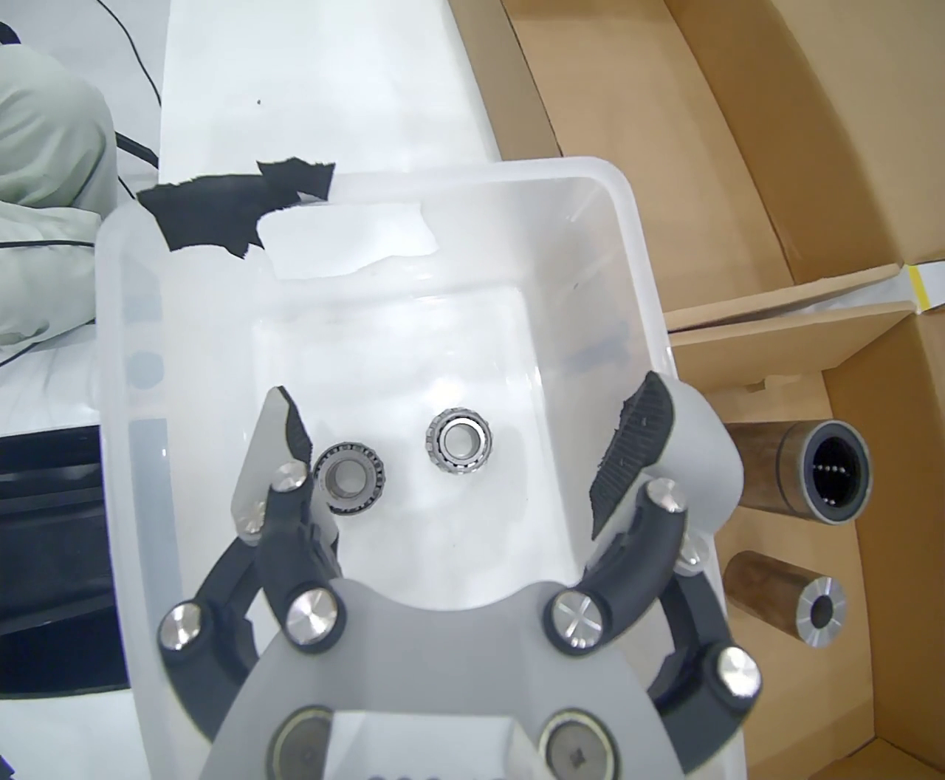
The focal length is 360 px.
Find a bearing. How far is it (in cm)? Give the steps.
Pixel: (459, 442)
Edge pixels: (426, 440), (492, 440)
Size in pixels = 492 − 426 = 66 px
Real size ≈ 3.7 cm
Depth = focal length × real size / size in pixels = 360 × 3.7 / 66 = 20.2 cm
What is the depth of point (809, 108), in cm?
21.2
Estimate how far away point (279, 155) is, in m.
0.226
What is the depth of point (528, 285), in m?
0.220
